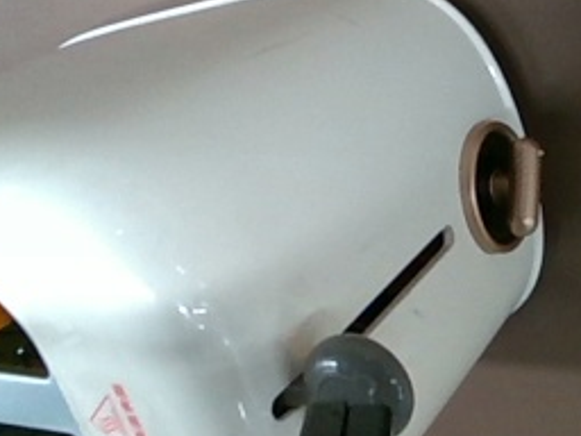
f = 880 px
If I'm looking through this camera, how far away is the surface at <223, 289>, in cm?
Approximately 18.1 centimeters.
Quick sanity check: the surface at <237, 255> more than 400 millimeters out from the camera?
No.
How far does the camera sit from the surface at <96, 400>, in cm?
Approximately 20.0 centimeters.
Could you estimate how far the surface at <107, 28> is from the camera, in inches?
Approximately 14.5 inches.
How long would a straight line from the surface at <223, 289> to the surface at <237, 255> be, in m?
Approximately 0.008 meters.
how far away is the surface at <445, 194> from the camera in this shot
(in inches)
Approximately 9.3 inches.
